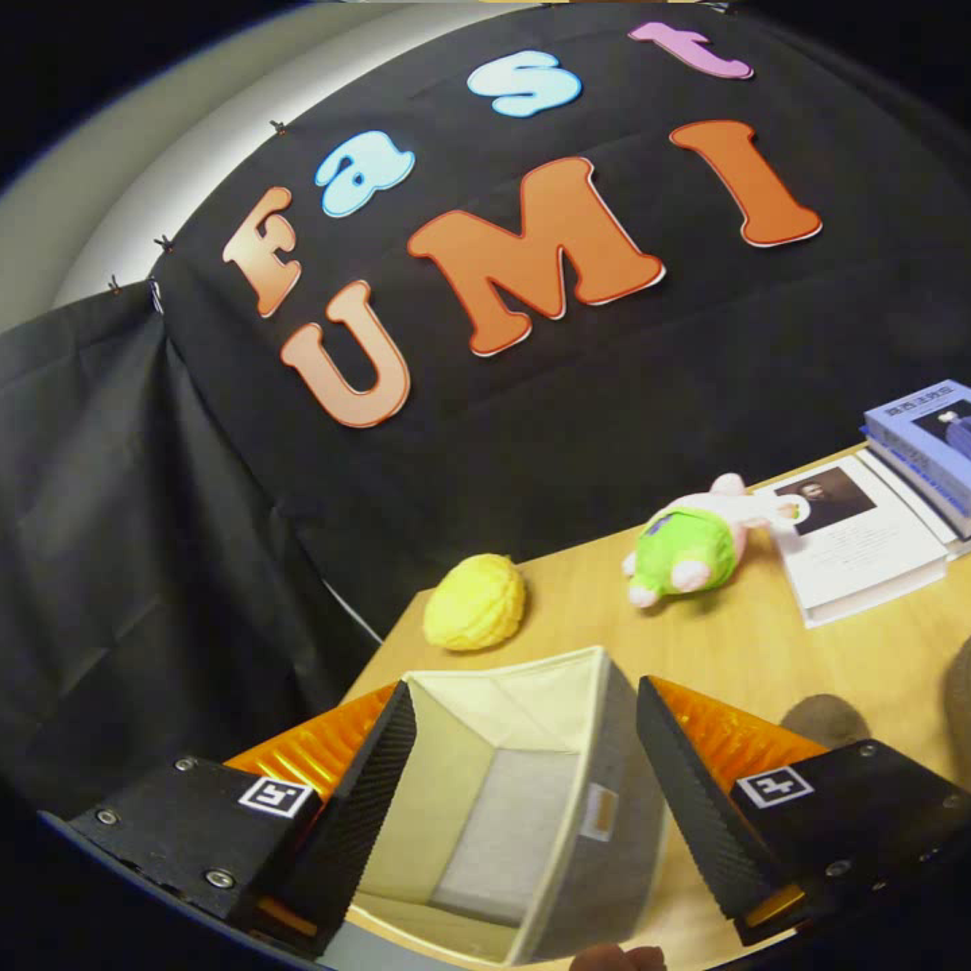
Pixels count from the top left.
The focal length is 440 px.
Moving the white book located at 855,538 toward the box located at 525,811: is that a move to the left or to the right in this view? Return JSON.
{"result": "left"}

Which way across the photo must the yellow knobbly ball located at 476,604 be dragged so that it reaches the white book located at 855,538? Answer right or left. Return JSON.
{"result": "right"}

Can you tell me if the yellow knobbly ball located at 476,604 is too wide for a gripper that opens to 20 centimeters? Return JSON.
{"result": false}

Quick one: is the box located at 525,811 farther from the lens than the yellow knobbly ball located at 476,604, or closer? Return JSON.
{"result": "closer"}

With the camera as the reference point, is the white book located at 855,538 farther or closer than the yellow knobbly ball located at 476,604? Return JSON.
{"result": "closer"}

If someone slid the box located at 525,811 over to the yellow knobbly ball located at 476,604, would it travel up or down in the frame? Return JSON.
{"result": "up"}

